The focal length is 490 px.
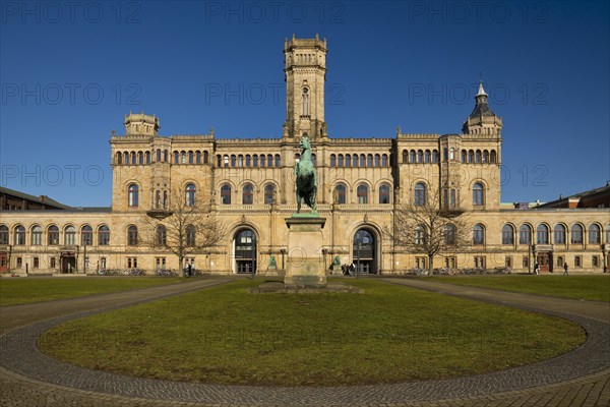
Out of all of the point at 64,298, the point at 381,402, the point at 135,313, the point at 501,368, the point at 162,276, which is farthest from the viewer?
the point at 162,276

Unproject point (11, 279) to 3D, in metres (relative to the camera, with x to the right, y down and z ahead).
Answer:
(-34.39, 8.88, 57.44)

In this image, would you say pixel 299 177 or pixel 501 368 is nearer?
pixel 501 368

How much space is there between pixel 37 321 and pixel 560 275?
6371cm

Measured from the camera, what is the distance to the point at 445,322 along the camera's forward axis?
17.2 m

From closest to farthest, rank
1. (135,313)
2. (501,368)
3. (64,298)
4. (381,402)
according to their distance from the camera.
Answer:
(381,402)
(501,368)
(135,313)
(64,298)

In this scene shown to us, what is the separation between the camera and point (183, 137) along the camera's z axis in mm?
75438

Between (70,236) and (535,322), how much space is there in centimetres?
7305

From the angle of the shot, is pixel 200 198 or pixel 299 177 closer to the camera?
pixel 299 177

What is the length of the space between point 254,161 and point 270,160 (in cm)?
257

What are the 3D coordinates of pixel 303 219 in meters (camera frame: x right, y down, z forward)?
(-0.09, 0.91, 28.25)

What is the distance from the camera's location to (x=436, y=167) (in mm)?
74062

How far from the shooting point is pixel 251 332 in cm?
1471

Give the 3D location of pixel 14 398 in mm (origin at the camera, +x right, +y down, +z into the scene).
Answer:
(-5143, 3450, 8680)

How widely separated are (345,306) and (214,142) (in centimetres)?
5826

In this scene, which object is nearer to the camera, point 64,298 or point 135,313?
point 135,313

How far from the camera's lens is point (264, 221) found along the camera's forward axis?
7175 cm

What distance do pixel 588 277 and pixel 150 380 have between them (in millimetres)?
60439

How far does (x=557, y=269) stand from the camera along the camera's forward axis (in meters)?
73.4

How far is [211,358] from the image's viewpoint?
37.5 ft

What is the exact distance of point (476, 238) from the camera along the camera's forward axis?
2874 inches

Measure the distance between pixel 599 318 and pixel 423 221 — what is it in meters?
47.8

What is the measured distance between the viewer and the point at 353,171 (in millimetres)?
75625
